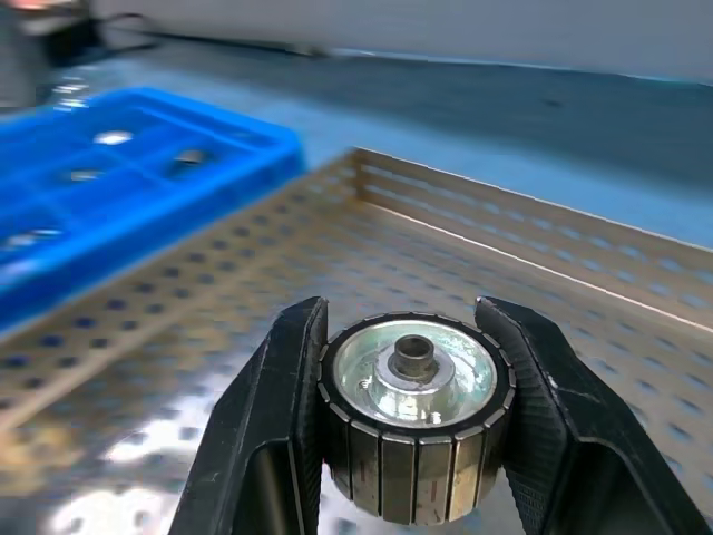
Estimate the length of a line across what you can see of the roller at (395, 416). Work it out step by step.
Actual span ≈ 2.8 cm
Opposite edges: (329, 406), (504, 433)
Apparent span = √((504 − 329)² + (433 − 406)²) = 177 px
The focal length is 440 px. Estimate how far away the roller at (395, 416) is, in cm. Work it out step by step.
Depth = focal length × actual span / apparent span = 440 × 2.8 / 177 = 7.0 cm
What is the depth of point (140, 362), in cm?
20.4
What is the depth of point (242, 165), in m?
0.244
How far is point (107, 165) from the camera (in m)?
0.334
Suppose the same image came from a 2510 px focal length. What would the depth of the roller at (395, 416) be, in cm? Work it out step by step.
Depth = focal length × actual span / apparent span = 2510 × 2.8 / 177 = 39.7 cm
